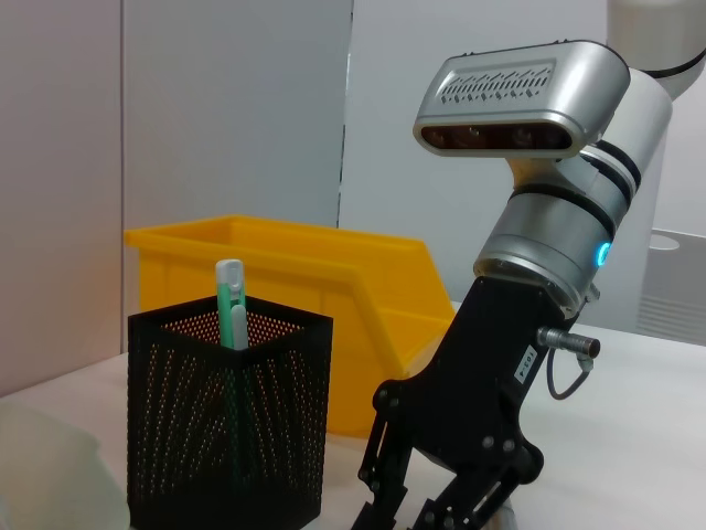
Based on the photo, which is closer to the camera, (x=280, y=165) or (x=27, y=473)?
(x=27, y=473)

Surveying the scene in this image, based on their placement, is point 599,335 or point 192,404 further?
point 599,335

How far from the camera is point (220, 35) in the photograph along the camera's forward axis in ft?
2.114

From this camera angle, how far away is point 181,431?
1.024 ft

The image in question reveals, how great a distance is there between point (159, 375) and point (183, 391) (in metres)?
0.016

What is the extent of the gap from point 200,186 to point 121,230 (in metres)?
0.106

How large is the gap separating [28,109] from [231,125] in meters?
0.237

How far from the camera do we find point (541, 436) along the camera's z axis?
48.3 cm

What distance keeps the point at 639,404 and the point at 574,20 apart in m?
0.495

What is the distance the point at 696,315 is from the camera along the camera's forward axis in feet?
5.497

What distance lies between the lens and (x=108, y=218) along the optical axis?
54.9cm

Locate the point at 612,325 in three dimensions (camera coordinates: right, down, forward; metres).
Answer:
(0.347, 0.074, 0.881)

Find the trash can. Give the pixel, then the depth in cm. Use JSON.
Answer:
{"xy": [332, 298], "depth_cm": 43.1}

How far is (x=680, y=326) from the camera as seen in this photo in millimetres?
1713

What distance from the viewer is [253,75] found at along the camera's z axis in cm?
70.1

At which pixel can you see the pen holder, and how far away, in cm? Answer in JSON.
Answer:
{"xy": [225, 420], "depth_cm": 29.7}

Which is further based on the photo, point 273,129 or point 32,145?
point 273,129

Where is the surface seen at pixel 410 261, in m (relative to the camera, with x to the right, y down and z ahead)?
(0.053, -0.006, 0.540)

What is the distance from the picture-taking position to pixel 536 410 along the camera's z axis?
0.528m
